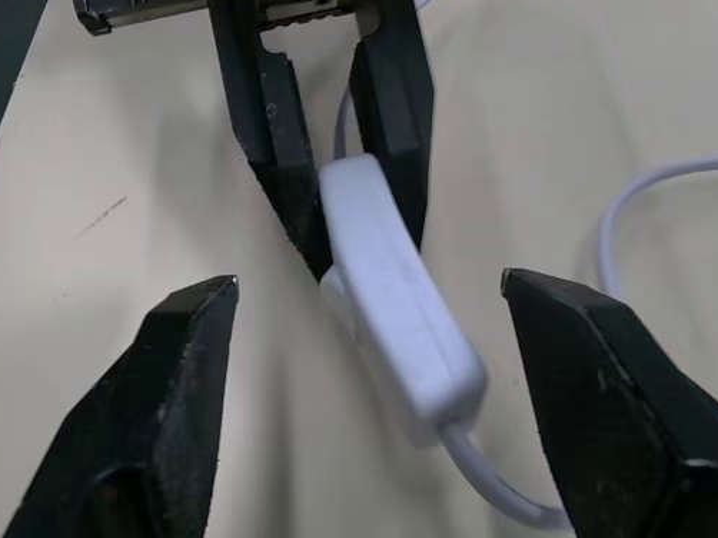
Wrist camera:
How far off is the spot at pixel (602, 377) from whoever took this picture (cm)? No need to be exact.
It's roughly 7 cm from the lens.

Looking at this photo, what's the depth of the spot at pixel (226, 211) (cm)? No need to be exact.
Maybe 18 cm.

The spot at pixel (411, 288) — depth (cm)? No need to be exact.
About 10 cm.

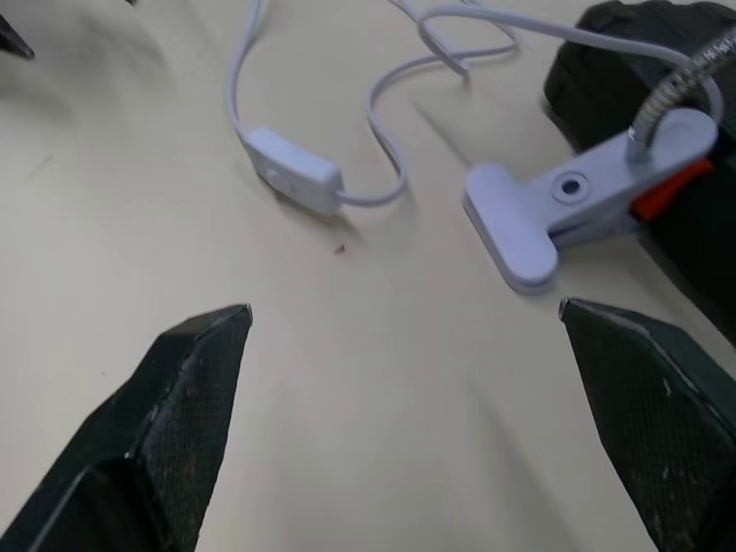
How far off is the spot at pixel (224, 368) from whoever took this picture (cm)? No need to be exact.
It's roughly 9 cm from the lens.

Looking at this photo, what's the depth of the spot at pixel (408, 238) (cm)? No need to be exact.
Maybe 24 cm.

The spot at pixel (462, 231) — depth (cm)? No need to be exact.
About 24 cm.

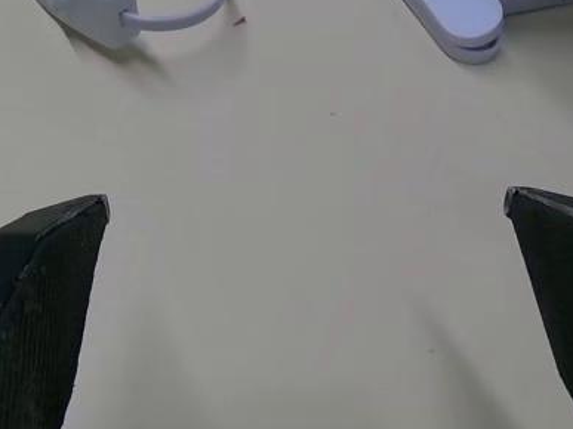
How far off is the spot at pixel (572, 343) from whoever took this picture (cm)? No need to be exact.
It's roughly 9 cm from the lens.

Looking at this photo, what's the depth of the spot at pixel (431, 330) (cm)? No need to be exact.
Maybe 18 cm.

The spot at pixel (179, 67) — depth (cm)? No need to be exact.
About 22 cm.

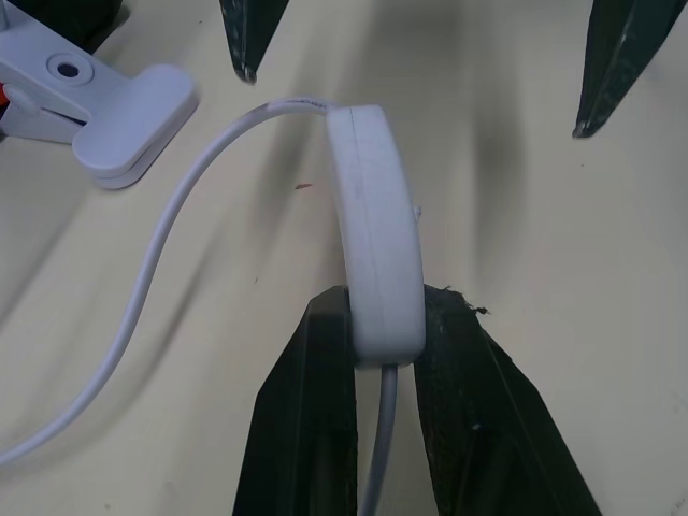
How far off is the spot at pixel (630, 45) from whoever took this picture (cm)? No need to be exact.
It's roughly 8 cm from the lens.

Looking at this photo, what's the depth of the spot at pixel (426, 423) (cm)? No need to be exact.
Maybe 8 cm.

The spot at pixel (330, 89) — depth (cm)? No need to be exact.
About 21 cm.

